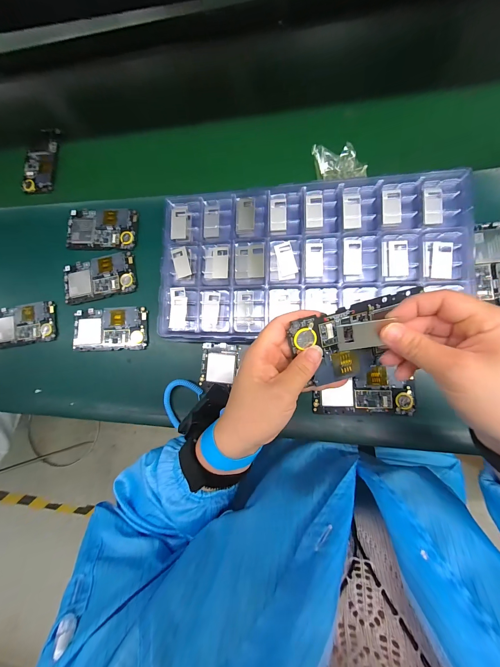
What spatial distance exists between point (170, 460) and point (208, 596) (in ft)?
0.382

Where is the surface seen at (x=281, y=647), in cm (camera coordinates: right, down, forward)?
(1.8, 17.4, 14.9)

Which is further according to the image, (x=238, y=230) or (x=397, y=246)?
(x=238, y=230)

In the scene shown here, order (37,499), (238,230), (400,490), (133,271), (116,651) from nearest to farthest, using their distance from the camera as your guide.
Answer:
(116,651), (400,490), (238,230), (133,271), (37,499)

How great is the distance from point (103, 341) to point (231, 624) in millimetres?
377

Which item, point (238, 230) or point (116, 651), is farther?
point (238, 230)

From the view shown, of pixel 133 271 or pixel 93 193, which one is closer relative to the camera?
pixel 133 271

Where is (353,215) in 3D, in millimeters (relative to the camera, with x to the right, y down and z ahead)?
(132, -150, 340)

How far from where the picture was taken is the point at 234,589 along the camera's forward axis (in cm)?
18.2

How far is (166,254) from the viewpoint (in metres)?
0.379

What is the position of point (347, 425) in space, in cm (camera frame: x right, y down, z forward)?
(12.9, 12.2, 35.3)

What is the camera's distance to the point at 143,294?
422 mm

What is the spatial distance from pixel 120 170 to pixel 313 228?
43.7cm

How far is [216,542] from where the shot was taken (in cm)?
21.9

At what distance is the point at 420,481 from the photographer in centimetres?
25.7

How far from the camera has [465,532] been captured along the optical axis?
20.8cm

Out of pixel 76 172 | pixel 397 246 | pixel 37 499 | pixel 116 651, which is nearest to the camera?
pixel 116 651

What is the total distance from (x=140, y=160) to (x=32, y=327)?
39.0cm

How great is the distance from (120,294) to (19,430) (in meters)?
1.191

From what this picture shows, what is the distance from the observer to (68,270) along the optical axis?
44.6 centimetres

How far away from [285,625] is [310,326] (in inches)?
7.66

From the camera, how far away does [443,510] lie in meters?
0.225

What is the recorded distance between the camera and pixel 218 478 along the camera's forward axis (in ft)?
0.785
